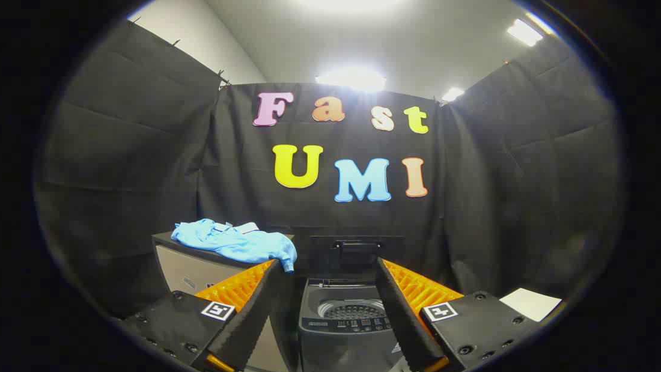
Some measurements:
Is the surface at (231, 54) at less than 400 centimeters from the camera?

yep

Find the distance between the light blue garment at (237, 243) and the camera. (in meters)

0.422 meters

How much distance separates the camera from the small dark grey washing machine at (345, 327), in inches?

15.7 inches

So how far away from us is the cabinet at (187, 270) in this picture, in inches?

14.3 inches

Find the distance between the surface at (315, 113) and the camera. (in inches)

50.9 inches

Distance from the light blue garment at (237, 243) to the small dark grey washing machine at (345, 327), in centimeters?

39.0 centimeters

